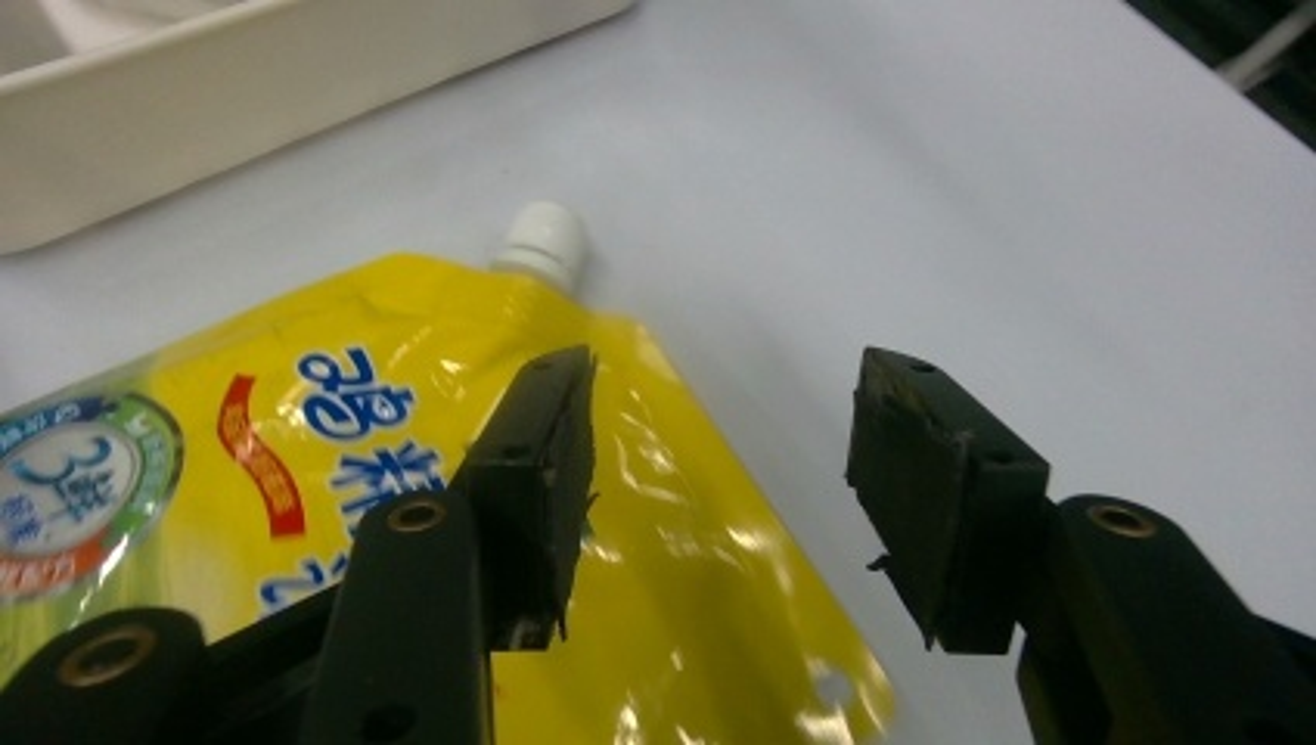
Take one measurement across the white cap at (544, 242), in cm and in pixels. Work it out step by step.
Real size ≈ 2.0 cm
Opposite edges: (511, 231), (584, 256)
Size in the image = √((584 - 511)² + (256 - 231)²) = 77 px
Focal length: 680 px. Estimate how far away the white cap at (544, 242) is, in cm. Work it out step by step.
Distance from the camera = focal length × real size / size in the image = 680 × 2.0 / 77 = 17.7 cm
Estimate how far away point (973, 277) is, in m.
0.207
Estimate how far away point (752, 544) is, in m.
0.142
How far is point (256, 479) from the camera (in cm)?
13.3
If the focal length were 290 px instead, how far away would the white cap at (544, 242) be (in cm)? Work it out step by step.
Distance from the camera = focal length × real size / size in the image = 290 × 2.0 / 77 = 7.5 cm
